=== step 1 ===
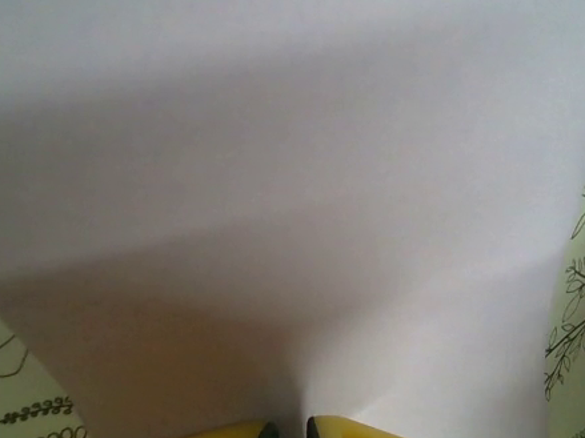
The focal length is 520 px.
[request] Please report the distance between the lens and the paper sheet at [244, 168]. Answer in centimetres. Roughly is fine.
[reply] 8 cm
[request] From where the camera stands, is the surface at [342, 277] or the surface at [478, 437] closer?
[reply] the surface at [342, 277]
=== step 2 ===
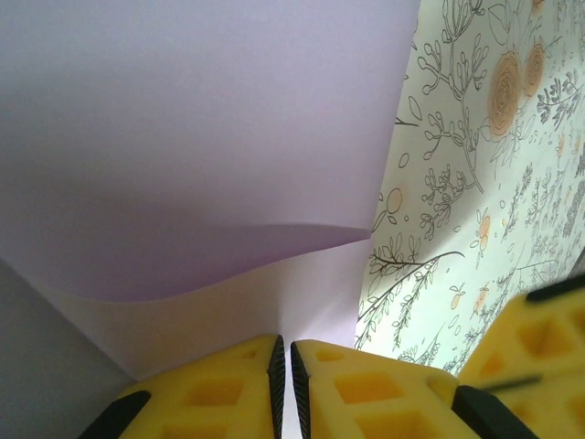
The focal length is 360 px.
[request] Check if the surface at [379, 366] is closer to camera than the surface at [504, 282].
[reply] yes
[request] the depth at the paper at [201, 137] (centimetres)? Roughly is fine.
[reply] 7 cm
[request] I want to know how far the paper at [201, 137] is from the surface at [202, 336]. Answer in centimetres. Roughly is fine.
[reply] 4 cm
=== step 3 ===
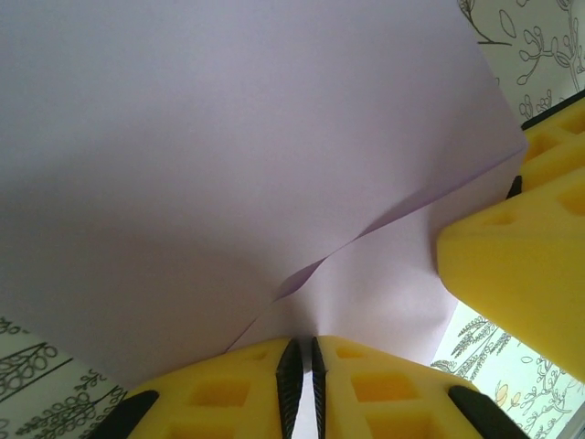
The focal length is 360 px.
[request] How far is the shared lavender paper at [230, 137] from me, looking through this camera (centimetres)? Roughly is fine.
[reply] 7 cm
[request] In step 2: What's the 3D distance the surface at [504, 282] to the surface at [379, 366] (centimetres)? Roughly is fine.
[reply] 21 cm
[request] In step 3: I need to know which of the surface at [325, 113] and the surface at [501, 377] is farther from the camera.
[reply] the surface at [501, 377]
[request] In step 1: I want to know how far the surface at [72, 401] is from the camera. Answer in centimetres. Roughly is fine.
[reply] 7 cm
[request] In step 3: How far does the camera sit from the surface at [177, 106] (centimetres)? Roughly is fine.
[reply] 6 cm
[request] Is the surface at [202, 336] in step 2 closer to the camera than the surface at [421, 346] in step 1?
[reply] yes
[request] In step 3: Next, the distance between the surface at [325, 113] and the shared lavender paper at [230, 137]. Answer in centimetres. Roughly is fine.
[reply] 2 cm
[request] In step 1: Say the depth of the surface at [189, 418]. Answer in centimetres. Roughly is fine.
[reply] 8 cm
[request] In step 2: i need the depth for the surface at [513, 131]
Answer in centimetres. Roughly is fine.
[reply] 19 cm
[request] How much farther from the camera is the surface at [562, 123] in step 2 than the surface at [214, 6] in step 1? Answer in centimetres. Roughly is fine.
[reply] 18 cm
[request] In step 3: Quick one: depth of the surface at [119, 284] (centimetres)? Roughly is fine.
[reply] 6 cm
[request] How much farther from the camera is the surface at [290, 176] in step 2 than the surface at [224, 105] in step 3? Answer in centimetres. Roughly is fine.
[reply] 2 cm
